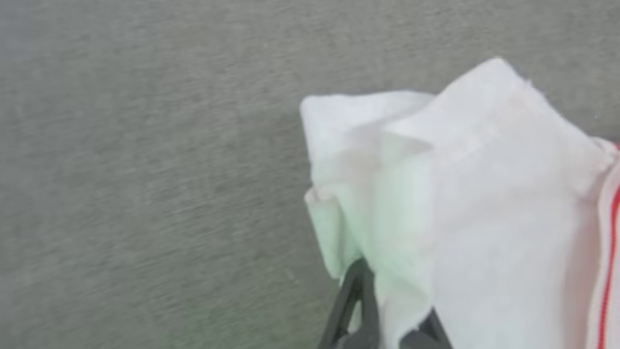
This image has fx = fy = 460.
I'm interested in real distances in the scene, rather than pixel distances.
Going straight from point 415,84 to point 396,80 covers 0.8 centimetres.
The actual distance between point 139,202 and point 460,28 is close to 15.0 centimetres.
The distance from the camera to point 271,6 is 20.5 centimetres.
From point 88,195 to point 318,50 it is 10.3 centimetres.
